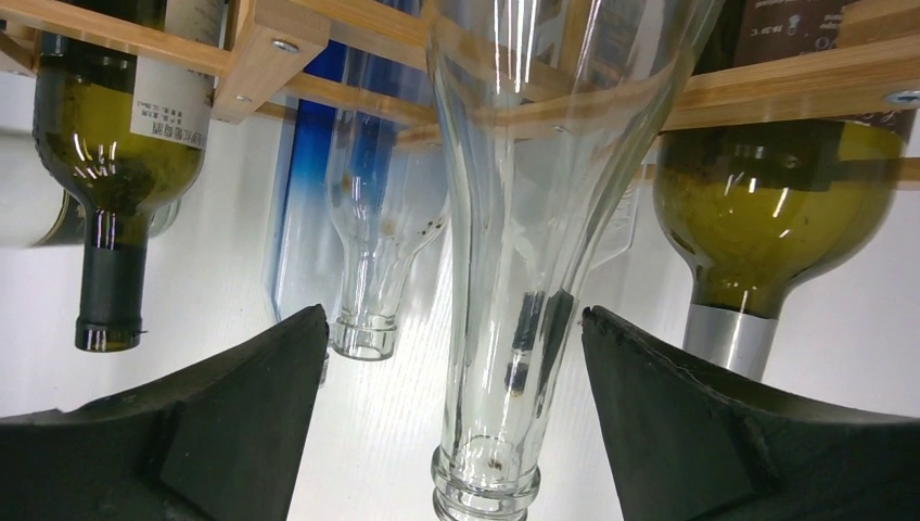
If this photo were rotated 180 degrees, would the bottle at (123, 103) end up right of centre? Yes.
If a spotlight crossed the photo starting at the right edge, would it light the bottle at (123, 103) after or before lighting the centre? After.
